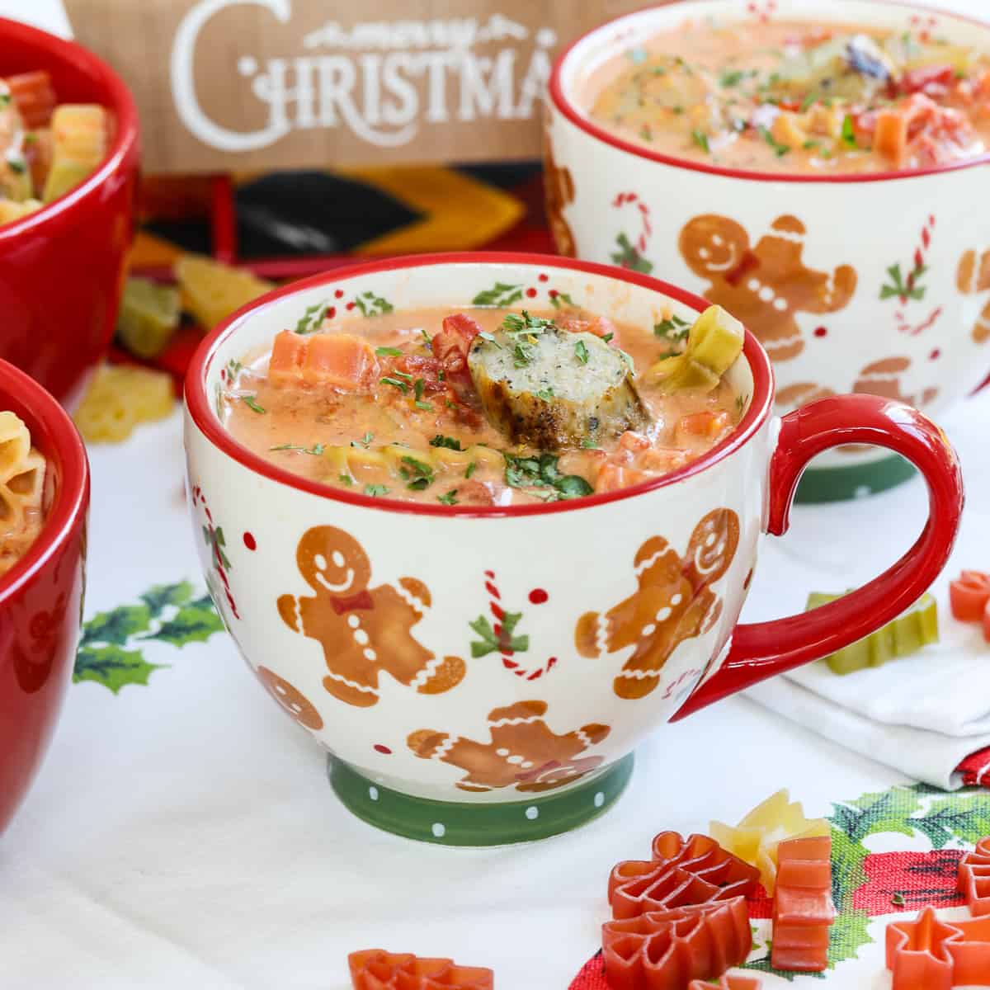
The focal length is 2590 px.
Please work out how wide the green pasta piece at x=884, y=637 is. Tell me briefly.
The green pasta piece at x=884, y=637 is roughly 0.017m across.
Judging by the image, how wide do you think the star shaped pasta at x=767, y=833 is? Tell me briefly.
The span of the star shaped pasta at x=767, y=833 from edge to edge is 0.020m.
Could you tell me the width of the gingerbread man mug at x=541, y=568? Tell me briefly.
The real-world width of the gingerbread man mug at x=541, y=568 is close to 0.107m.
